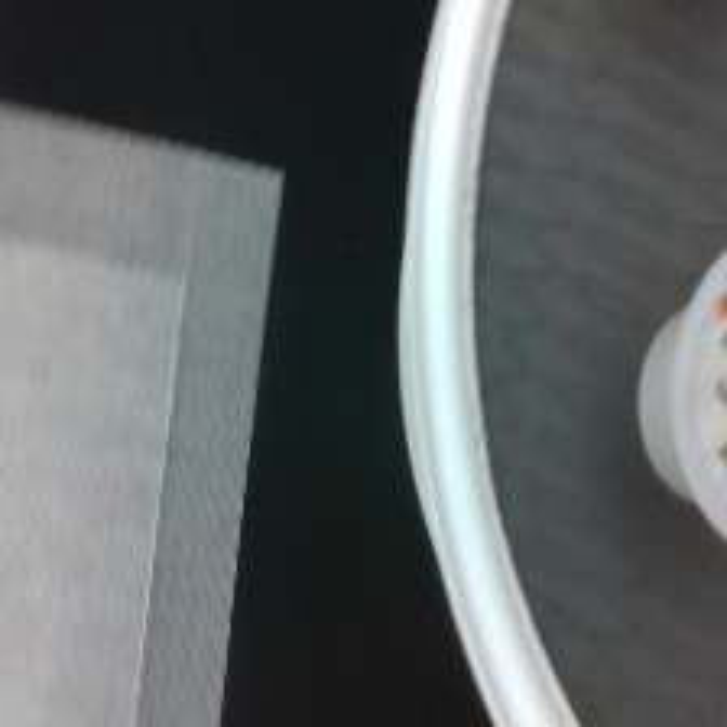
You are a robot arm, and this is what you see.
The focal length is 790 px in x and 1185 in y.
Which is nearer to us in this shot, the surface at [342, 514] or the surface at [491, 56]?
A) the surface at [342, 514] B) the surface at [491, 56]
B

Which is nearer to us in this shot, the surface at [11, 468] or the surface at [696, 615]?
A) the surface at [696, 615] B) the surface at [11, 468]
A

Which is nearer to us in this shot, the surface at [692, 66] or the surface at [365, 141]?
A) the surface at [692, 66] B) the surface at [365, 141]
A

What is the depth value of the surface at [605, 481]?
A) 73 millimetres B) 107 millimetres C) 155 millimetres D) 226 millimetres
D

